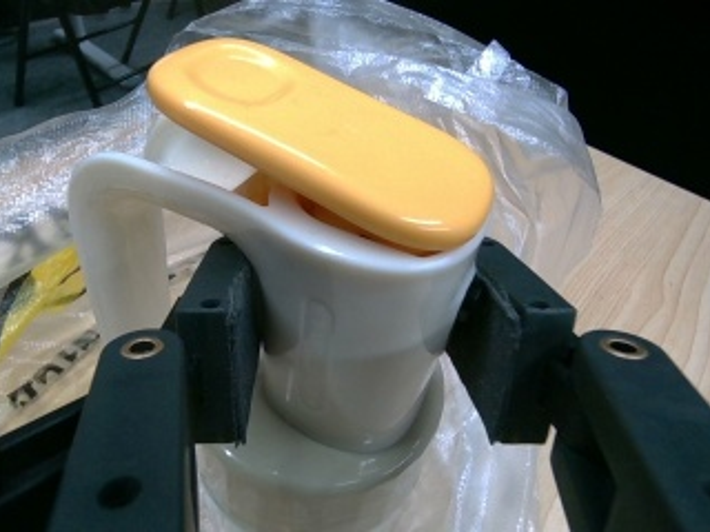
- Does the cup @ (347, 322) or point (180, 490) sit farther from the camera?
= cup @ (347, 322)
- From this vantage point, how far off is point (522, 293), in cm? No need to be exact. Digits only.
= 8
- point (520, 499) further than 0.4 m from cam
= No
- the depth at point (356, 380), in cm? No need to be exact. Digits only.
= 9
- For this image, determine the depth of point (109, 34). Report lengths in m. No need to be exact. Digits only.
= 1.65
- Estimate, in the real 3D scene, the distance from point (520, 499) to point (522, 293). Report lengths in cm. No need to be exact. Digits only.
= 16
